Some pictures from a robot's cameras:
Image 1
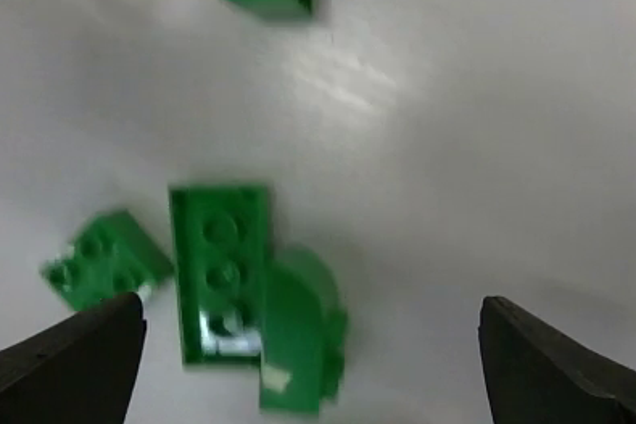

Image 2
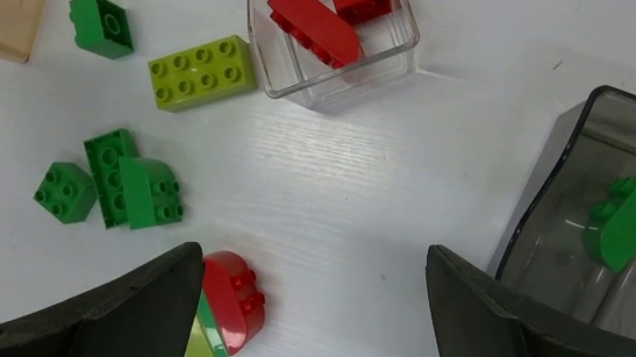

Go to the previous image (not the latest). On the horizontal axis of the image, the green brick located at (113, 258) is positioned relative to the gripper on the left.
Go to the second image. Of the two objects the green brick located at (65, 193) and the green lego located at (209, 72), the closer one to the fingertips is the green lego.
